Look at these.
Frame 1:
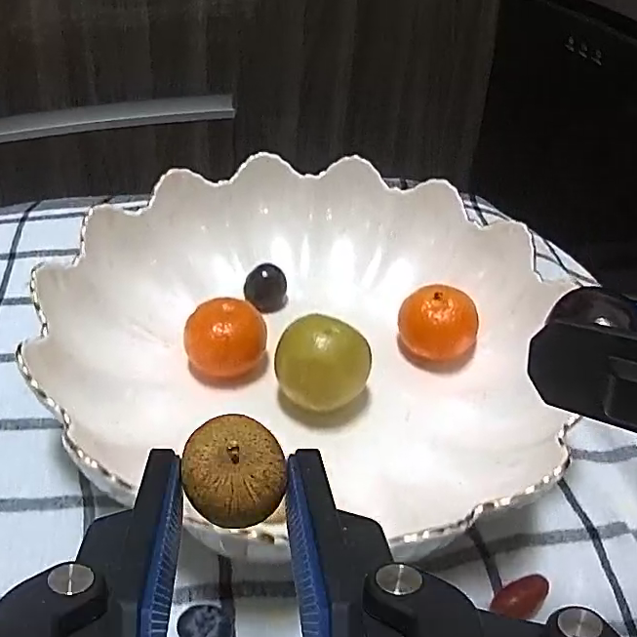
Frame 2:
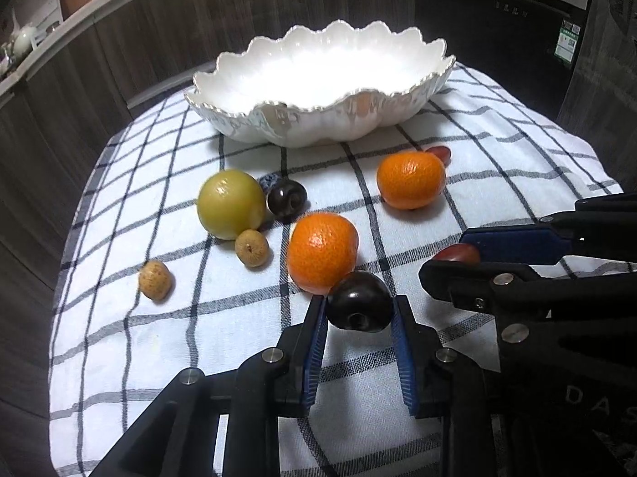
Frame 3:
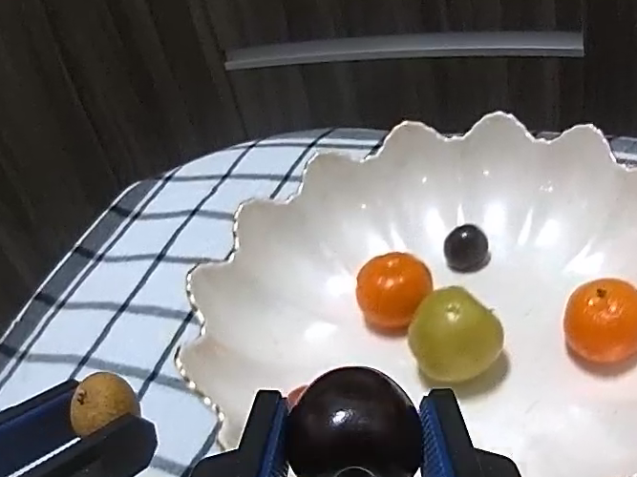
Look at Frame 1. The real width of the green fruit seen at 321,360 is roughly 0.047 meters.
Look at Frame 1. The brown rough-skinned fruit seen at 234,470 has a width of 0.020 meters.
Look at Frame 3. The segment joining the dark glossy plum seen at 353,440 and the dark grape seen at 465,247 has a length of 0.258 meters.
